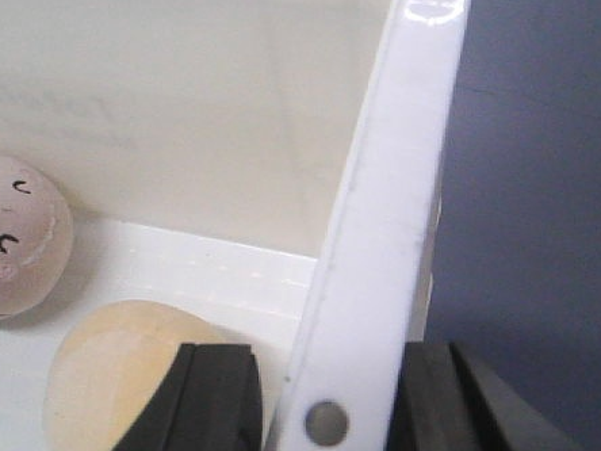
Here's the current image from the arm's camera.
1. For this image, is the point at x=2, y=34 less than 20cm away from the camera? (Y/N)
N
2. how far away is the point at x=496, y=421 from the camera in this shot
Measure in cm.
The depth is 8.6cm.
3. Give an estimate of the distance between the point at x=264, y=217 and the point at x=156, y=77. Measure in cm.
Estimated: 9.7cm.
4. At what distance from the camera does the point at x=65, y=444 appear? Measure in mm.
295mm.
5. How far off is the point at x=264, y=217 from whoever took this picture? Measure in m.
About 0.335m.
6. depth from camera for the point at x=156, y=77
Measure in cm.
Roughly 26.5cm.
